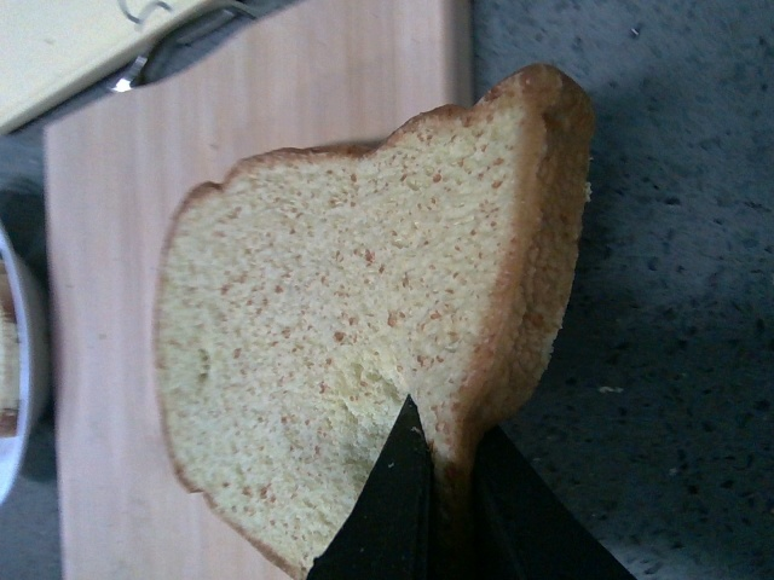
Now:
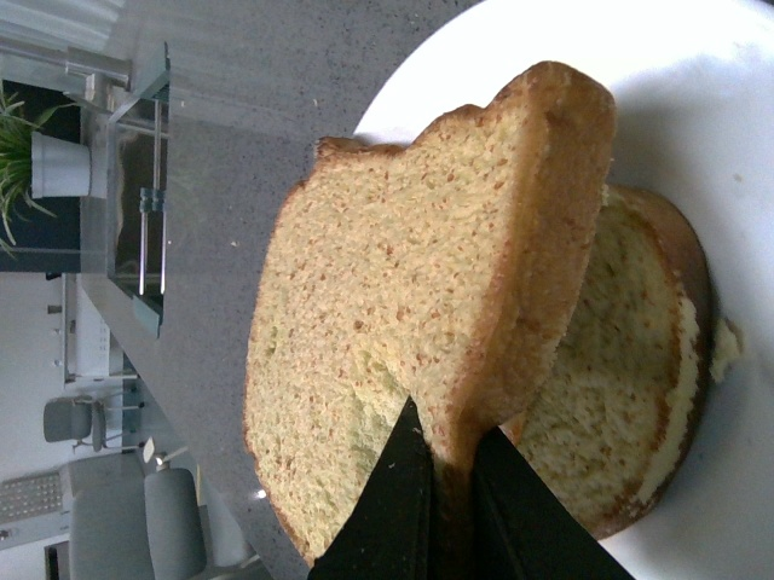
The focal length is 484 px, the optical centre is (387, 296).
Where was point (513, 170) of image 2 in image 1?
moved
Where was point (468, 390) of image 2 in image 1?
moved
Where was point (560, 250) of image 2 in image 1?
moved
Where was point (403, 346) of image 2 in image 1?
moved
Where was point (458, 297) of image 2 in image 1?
moved
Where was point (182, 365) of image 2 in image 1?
out of view
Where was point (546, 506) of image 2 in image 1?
on the gripper
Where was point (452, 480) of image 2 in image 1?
on the gripper
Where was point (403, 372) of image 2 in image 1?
moved
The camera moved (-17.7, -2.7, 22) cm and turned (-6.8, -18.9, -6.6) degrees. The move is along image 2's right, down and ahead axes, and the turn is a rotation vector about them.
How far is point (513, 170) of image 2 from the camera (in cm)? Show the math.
Match in image 1: it moved, so can't triangulate
Depth by eye ~ 7.8 cm
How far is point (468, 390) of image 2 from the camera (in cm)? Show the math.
Match in image 1: it moved, so can't triangulate
Depth by eye ~ 7.7 cm
